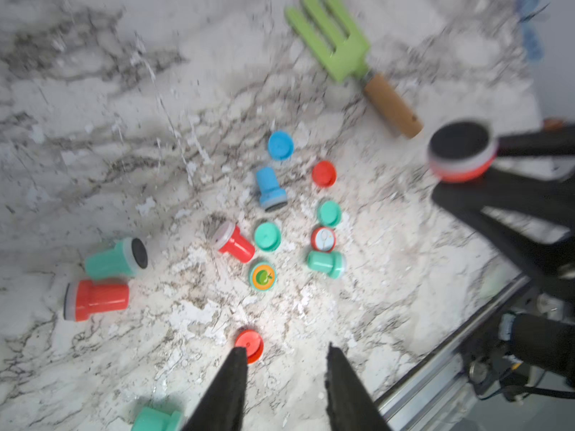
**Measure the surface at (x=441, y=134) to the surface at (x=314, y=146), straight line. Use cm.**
15.9 cm

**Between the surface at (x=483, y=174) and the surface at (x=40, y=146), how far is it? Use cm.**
27.5 cm

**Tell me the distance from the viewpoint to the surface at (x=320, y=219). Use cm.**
25.5 cm

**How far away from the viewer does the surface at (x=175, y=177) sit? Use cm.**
20.8 cm

